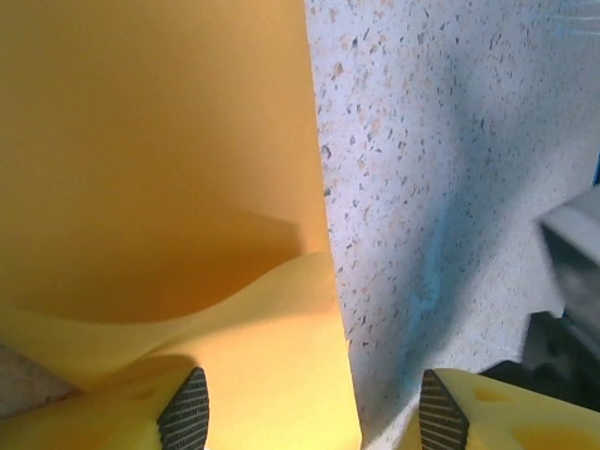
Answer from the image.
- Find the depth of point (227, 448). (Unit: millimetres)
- 113 mm
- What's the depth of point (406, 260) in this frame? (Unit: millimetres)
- 173 mm
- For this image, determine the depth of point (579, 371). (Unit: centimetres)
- 16.5 cm
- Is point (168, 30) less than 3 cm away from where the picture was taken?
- no
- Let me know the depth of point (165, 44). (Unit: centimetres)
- 7.7 cm
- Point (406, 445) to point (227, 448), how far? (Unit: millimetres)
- 77 mm
